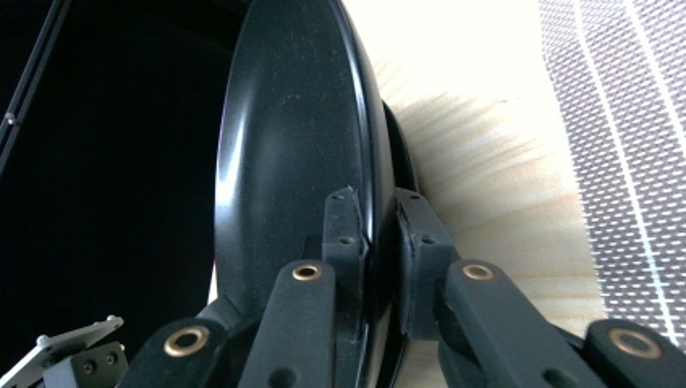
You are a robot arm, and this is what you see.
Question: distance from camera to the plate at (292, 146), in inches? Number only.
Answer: 7.7

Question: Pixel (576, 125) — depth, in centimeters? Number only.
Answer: 11.2

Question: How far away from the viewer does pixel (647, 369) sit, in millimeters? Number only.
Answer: 48

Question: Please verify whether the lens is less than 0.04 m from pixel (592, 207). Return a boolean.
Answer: false

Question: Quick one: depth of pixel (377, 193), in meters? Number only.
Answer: 0.081

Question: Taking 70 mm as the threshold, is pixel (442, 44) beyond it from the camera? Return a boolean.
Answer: true

